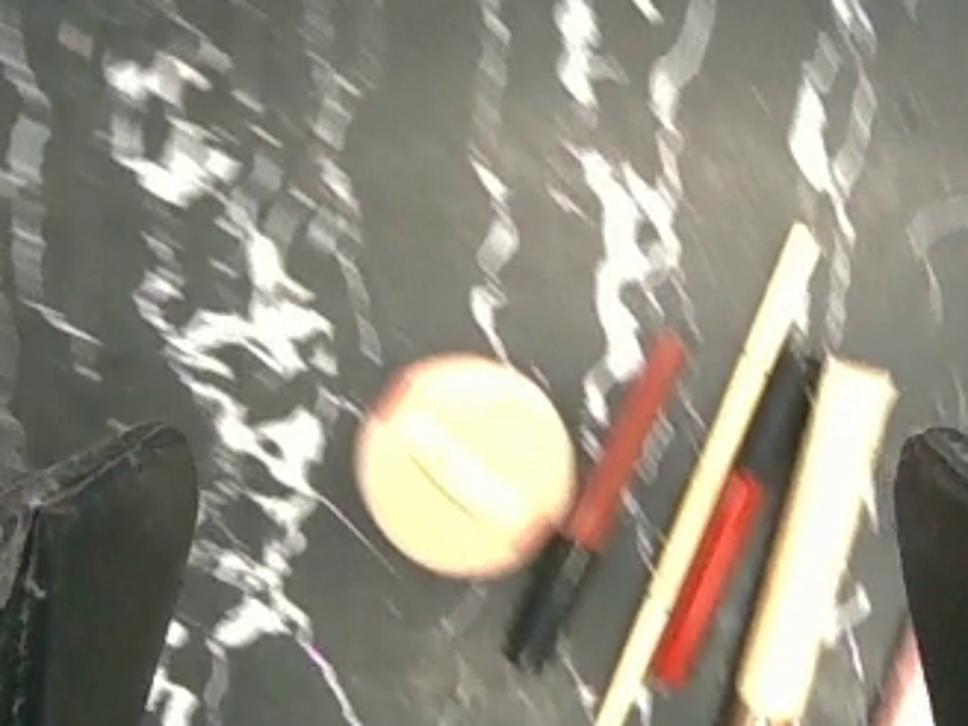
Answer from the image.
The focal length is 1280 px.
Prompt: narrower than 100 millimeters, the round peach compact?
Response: yep

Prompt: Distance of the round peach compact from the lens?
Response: 353 millimeters

